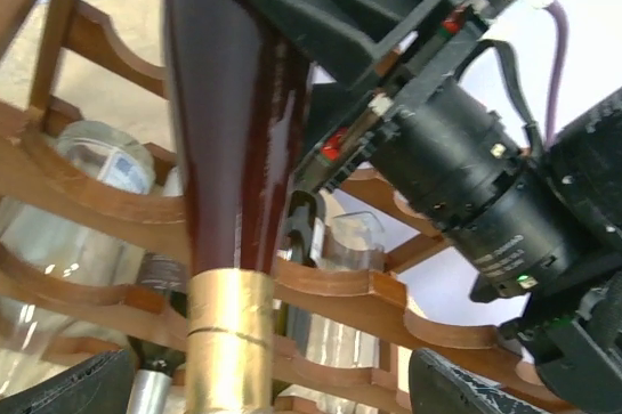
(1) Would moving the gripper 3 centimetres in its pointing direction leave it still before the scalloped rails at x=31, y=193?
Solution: Yes
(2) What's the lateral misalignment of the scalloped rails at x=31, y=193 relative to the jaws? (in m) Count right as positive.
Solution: -0.098
